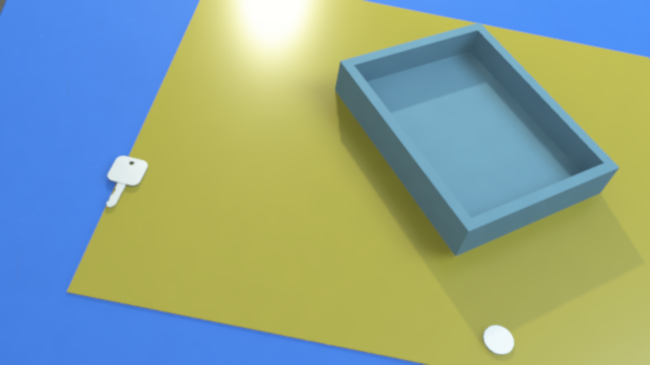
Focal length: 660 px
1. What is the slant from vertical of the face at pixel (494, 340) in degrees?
90 degrees.
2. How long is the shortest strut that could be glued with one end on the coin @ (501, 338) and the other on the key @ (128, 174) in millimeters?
267 mm.
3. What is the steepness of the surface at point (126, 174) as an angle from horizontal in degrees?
0 degrees.
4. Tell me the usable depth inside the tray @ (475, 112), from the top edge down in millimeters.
25 mm.
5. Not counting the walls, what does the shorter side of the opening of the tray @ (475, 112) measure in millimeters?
130 mm.
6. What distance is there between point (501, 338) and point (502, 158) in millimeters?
157 mm.
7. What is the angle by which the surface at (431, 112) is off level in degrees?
0 degrees.
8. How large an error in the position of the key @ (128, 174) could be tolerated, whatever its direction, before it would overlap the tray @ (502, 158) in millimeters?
173 mm.
